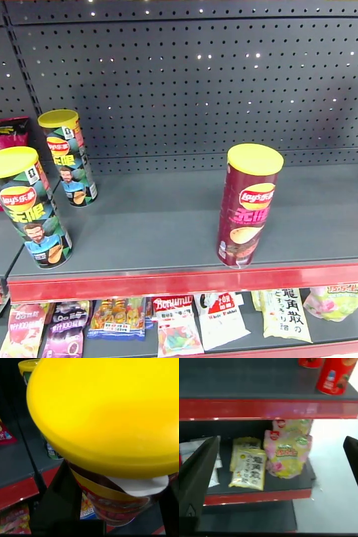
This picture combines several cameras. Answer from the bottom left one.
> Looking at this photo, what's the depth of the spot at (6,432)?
About 45.0 centimeters.
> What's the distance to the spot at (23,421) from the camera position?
It's roughly 54.6 centimeters from the lens.
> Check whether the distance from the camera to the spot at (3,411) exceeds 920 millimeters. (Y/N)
N
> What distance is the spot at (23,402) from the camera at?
55.6 centimeters, roughly.
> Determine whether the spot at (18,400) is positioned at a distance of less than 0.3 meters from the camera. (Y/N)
N
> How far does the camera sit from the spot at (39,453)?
Somewhere near 40.8 centimeters.
